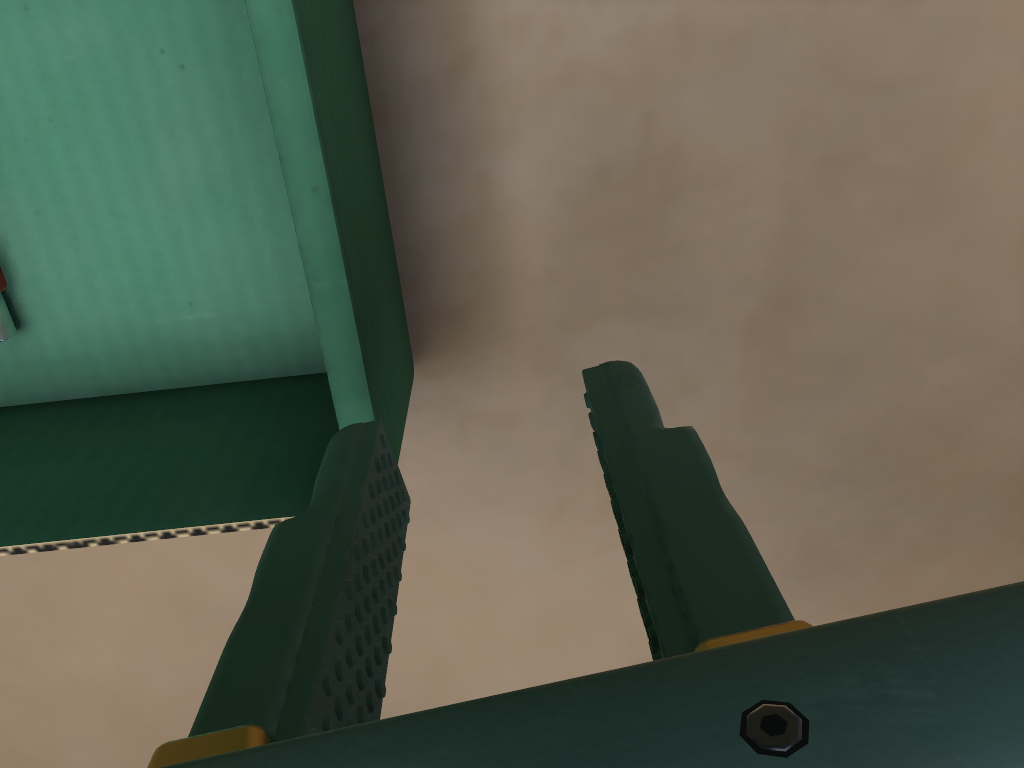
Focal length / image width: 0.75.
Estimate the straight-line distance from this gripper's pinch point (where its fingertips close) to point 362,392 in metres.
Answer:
0.041

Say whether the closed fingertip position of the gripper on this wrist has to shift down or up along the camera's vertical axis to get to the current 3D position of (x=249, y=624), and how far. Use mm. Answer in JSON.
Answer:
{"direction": "down", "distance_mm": 21}

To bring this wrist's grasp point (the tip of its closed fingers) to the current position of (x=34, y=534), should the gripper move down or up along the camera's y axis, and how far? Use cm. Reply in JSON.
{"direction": "down", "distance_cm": 2.8}

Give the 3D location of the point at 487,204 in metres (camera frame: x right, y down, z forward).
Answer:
(-0.008, -0.056, 0.242)

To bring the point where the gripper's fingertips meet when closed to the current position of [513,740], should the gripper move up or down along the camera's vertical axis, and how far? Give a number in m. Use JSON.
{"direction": "down", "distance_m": 0.017}

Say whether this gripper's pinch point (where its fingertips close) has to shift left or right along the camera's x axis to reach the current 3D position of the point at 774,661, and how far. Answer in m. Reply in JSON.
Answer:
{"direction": "right", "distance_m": 0.024}

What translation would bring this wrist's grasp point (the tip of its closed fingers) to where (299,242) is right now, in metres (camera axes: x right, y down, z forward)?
(-0.041, -0.040, 0.012)

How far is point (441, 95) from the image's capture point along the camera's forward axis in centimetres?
22.8

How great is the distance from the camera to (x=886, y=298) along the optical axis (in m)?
0.259

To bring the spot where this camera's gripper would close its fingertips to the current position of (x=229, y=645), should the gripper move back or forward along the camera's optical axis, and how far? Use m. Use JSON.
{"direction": "back", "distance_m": 0.053}

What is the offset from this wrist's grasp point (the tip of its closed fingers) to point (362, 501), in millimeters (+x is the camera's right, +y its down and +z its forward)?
(-20, 8, -28)

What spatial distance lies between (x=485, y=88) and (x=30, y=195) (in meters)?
0.140

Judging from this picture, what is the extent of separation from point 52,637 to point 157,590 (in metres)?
0.050

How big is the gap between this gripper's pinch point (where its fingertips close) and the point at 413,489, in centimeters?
13.9

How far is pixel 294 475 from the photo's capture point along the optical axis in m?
0.209

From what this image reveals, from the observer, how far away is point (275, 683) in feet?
0.295

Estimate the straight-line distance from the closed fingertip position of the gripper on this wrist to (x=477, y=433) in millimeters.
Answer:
124

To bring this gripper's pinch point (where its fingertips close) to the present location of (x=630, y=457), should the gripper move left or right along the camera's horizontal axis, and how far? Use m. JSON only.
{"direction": "right", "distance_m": 0.021}

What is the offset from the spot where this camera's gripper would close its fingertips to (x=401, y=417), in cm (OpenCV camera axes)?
(-2.7, -0.1, 6.7)

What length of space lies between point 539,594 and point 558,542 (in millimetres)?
26
